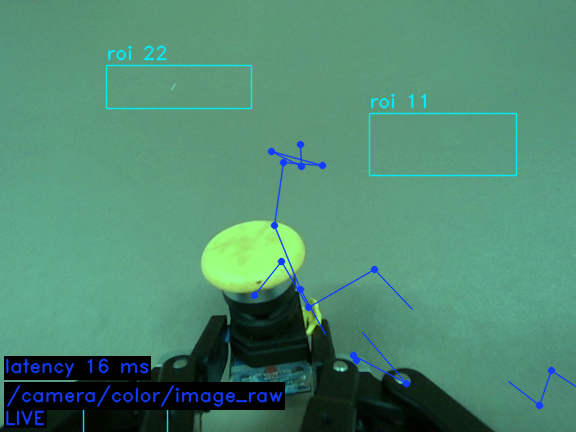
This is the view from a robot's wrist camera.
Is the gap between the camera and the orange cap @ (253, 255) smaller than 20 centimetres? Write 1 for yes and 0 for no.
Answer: 1
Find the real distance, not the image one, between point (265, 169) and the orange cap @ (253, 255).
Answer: roughly 11.2 centimetres
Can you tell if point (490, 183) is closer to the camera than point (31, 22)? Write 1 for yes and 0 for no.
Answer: 1
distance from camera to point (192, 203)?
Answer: roughly 22.3 centimetres
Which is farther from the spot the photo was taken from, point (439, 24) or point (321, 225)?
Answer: point (439, 24)
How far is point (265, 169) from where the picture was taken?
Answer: roughly 22.8 centimetres
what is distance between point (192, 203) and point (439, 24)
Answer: roughly 23.5 centimetres
